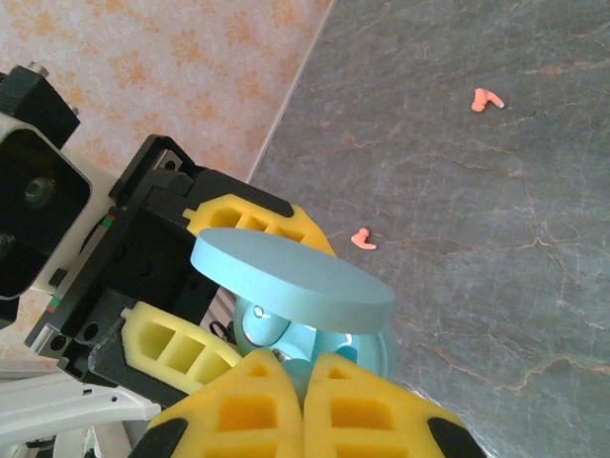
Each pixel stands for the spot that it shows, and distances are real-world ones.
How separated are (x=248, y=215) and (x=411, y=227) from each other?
11.32 inches

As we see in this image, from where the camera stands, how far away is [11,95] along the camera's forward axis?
12.4cm

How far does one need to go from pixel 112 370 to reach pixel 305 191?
445 mm

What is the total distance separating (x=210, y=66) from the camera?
2.091 feet

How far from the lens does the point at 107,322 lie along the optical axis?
13.6 cm

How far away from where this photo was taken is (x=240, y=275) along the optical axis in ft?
0.295

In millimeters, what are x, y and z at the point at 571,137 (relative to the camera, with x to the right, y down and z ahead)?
(228, -78, 326)

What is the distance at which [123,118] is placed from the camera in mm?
593

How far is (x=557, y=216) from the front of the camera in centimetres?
31.9

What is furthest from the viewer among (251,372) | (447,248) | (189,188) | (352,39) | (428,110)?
(352,39)

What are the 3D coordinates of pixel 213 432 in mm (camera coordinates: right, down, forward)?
(-15, 32, 61)

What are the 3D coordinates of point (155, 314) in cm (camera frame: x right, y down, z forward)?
(-5.2, 3.0, 13.4)

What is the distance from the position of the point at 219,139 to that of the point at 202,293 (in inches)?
21.35

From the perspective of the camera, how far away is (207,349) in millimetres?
127

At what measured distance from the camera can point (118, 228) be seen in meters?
0.164

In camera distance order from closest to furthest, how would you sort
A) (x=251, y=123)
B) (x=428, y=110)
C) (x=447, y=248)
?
(x=447, y=248) → (x=428, y=110) → (x=251, y=123)

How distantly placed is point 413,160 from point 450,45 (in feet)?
0.458

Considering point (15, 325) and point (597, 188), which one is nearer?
point (597, 188)

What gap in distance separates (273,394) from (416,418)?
0.025 metres

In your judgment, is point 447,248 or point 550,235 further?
point 447,248

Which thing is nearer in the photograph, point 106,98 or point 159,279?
point 159,279

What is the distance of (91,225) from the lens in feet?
0.548

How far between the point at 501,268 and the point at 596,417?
0.125m
